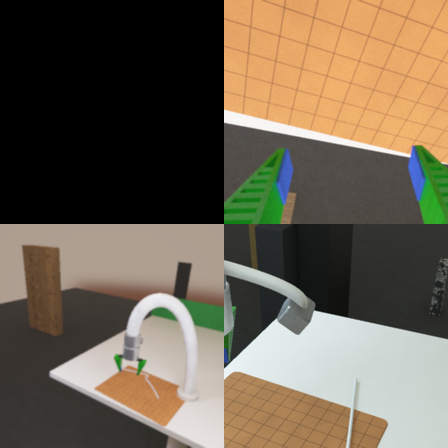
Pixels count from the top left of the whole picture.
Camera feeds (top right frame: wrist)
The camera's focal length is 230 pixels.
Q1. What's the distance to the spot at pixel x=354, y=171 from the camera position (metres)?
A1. 1.688 metres

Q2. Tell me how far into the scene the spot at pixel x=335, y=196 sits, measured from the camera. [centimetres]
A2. 187.1 centimetres

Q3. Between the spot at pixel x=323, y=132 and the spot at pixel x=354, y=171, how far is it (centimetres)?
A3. 150.3 centimetres

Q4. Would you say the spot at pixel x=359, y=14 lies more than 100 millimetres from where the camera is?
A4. Yes

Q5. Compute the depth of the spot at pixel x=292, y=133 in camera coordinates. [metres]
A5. 0.253 metres

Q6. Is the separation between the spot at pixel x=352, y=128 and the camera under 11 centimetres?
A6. No

